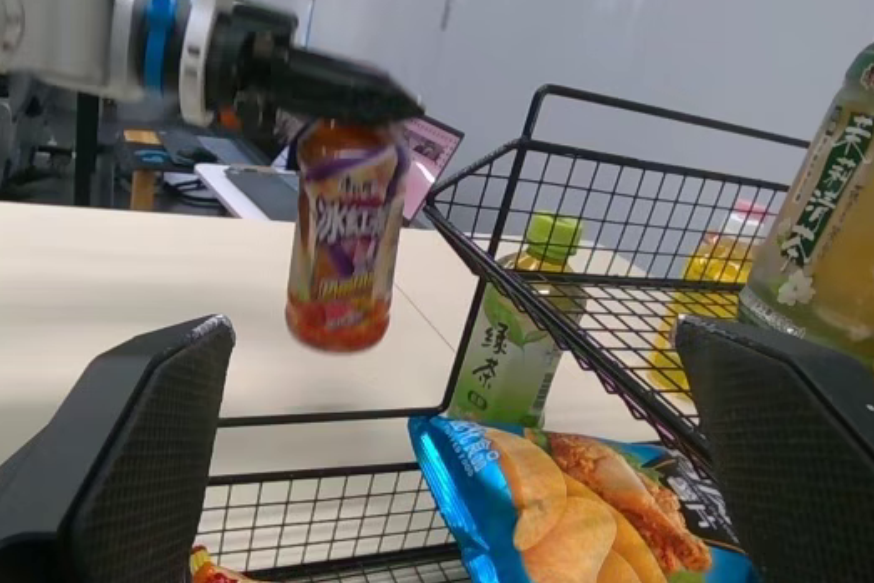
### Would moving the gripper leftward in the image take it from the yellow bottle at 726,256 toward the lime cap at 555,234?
yes

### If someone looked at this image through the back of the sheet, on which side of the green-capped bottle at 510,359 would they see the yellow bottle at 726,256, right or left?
left

